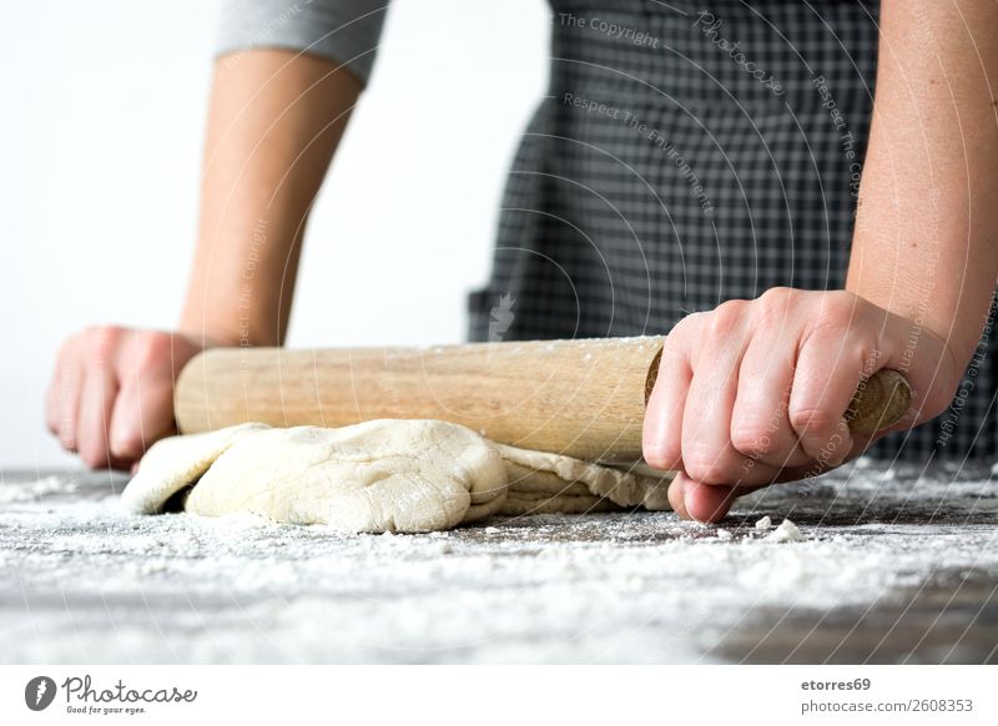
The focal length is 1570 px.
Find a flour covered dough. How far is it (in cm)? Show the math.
Pixel: (377, 475)
Endpoints: (141, 472), (665, 487)
Size in the image = √((665 − 141)² + (487 − 472)²) = 524 px
Real size ≈ 21.6 cm
Distance from the camera = focal length × real size / size in the image = 1570 × 21.6 / 524 = 64.7 cm
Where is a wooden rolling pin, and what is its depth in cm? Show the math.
Pixel: (469, 392)
Endpoints: (180, 387), (908, 402)
Size in the image = √((908 − 180)² + (402 − 387)²) = 728 px
Real size ≈ 32.3 cm
Distance from the camera = focal length × real size / size in the image = 1570 × 32.3 / 728 = 69.7 cm
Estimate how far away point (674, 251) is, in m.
0.956
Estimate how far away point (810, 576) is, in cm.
52.7
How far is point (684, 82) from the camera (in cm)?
96.1
